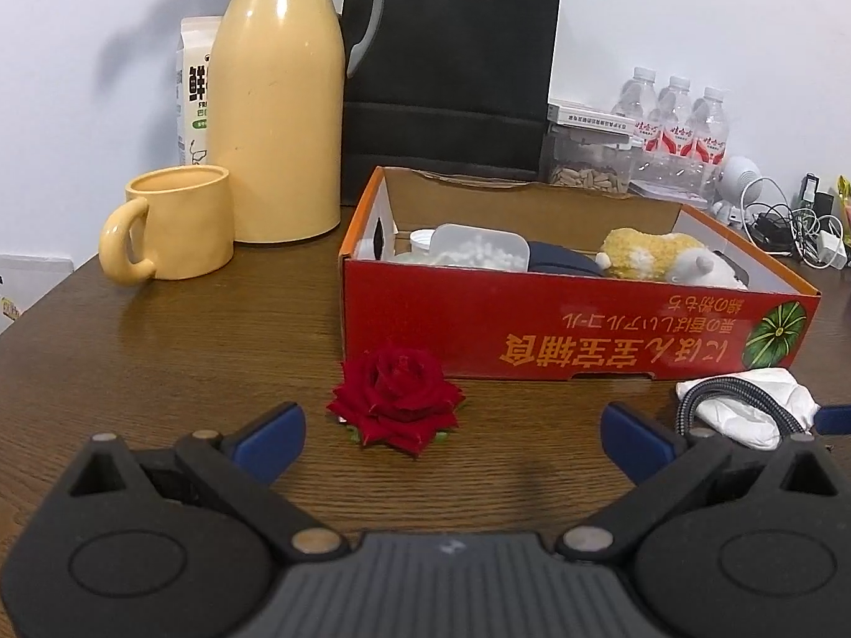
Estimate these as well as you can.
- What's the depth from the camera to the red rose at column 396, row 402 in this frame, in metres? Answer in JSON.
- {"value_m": 0.200}
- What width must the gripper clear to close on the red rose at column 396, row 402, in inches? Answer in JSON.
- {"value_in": 2.2}
